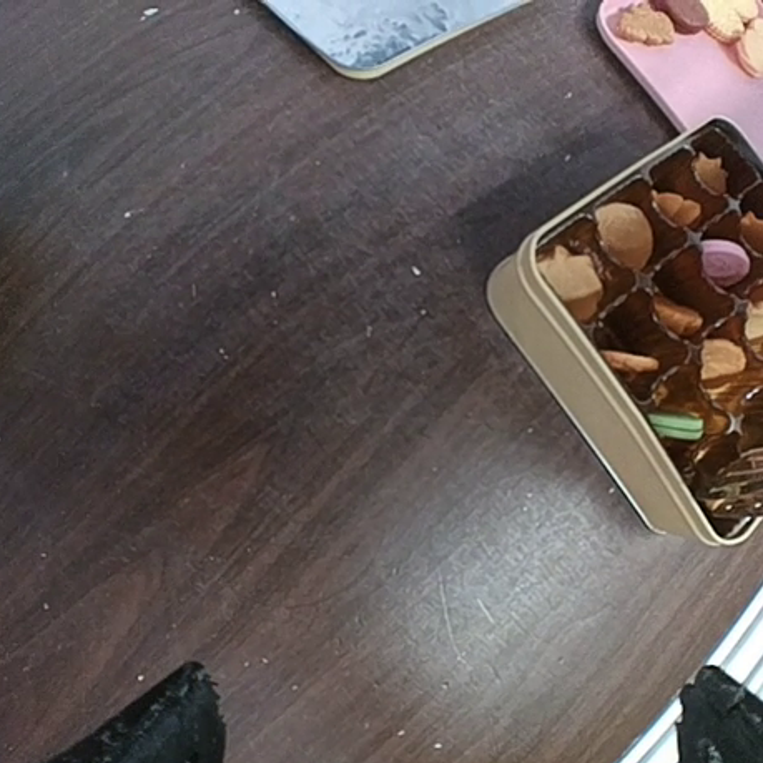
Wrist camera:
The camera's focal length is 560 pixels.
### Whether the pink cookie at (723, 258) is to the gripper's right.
Yep

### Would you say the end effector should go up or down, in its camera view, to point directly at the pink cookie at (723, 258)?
Up

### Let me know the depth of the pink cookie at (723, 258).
270mm

